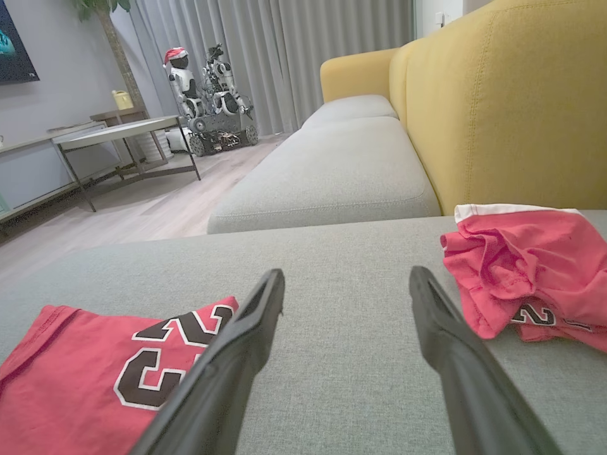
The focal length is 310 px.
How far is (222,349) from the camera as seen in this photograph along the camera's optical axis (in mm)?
75

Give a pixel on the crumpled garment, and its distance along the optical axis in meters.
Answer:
(545, 272), 0.224 meters

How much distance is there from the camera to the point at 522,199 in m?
0.55

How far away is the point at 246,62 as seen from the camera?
372.3 cm

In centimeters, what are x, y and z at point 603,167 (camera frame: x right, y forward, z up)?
(53.6, 49.4, 11.2)

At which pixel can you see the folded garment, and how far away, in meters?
[82,373], 0.259 meters

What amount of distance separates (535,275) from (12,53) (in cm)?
340.0

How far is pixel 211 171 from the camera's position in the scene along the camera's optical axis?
2732 millimetres

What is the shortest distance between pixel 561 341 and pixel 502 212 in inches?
5.26

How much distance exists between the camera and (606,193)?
514 millimetres

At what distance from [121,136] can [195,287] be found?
84.05 inches

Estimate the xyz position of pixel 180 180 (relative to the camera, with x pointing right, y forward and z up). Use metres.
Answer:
(-0.974, 2.659, 0.370)

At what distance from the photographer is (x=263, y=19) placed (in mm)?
3527

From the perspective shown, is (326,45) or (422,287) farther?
(326,45)

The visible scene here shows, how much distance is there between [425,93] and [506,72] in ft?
1.44

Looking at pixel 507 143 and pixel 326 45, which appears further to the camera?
pixel 326 45

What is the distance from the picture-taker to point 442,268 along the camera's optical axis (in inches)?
13.22

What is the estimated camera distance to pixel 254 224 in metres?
0.75
